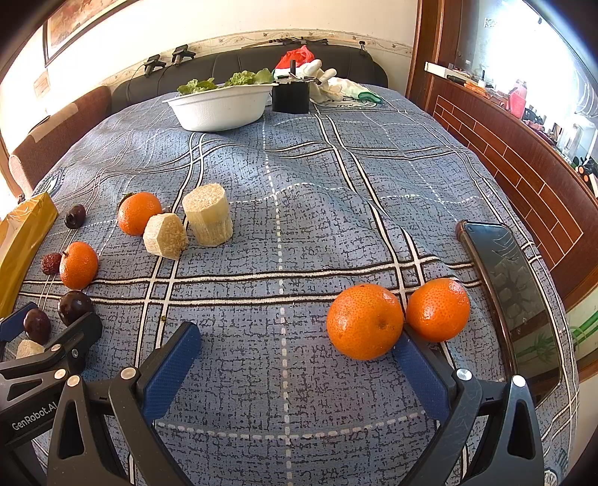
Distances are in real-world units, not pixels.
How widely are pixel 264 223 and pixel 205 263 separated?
49 mm

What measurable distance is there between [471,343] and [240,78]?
14.01 inches

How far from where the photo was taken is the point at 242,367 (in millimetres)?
101

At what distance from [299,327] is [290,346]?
0.011 metres

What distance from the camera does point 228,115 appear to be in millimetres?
216

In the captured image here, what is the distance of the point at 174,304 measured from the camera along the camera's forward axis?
0.121 meters

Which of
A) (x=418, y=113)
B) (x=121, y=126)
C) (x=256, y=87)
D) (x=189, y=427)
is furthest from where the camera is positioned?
(x=121, y=126)

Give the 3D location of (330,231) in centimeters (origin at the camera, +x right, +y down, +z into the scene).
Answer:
(2.2, -1.7, 14.7)

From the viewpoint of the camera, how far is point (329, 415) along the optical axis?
0.085m

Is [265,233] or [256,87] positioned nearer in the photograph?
[265,233]

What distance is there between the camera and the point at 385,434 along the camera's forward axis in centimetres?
7.5

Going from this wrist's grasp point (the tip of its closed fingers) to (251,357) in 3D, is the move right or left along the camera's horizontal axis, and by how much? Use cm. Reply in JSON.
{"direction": "left", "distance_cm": 2.3}

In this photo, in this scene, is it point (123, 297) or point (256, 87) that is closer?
point (123, 297)

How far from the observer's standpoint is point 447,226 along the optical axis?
15.6 cm

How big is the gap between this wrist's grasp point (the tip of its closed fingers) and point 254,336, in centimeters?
2.8

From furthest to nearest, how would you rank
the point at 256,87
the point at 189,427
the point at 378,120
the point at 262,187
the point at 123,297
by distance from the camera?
the point at 378,120
the point at 256,87
the point at 262,187
the point at 123,297
the point at 189,427

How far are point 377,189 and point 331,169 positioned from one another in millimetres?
47

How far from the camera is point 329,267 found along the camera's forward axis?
0.136m

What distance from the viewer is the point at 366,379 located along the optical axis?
9.5cm

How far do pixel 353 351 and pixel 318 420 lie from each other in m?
0.036

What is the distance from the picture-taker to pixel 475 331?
100 millimetres

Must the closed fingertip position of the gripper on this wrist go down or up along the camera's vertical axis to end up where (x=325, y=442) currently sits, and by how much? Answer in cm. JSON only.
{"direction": "down", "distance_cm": 4.4}

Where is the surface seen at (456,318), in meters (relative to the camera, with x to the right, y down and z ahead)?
(0.074, 0.028, 0.084)

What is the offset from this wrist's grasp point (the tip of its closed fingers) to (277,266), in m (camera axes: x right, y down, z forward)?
(-0.012, -0.032, 0.007)

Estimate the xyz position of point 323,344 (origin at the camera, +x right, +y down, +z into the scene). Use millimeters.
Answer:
(14, 43, 108)

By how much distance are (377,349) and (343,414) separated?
0.034m

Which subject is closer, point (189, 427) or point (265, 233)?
point (189, 427)
